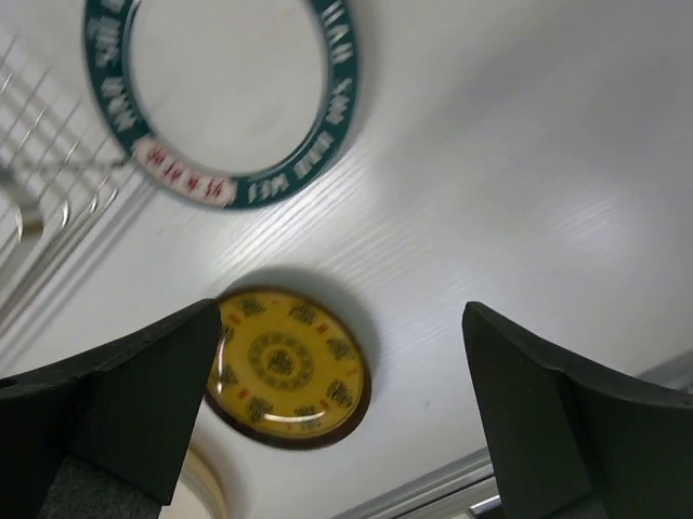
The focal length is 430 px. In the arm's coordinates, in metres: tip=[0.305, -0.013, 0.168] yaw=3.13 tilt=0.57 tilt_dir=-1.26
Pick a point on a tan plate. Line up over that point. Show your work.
Tan plate: pixel (289, 378)
Going straight down, the gripper lands at: (394, 212)
Gap right in the picture: about -0.080 m
Gap up in the picture: about -0.141 m
Picture right, in the arm's axes = (cos(yaw), sin(yaw)) = (cos(3.13), sin(3.13)) = (-1.000, 0.012)
Picture up, in the arm's axes = (-sin(yaw), cos(yaw)) = (-0.012, -1.000)
Move = gap right * picture right + gap up * picture up = -0.080 * (-1.000, 0.012) + (-0.141) * (-0.012, -1.000) = (0.082, 0.140) m
Target = tip + move = (0.305, -0.013) + (0.082, 0.140) = (0.387, 0.127) m
Length of the move = sqrt(0.082^2 + 0.140^2) = 0.162 m
Lined up before moving (within 0.02 m)? 0.162 >= 0.02, so no
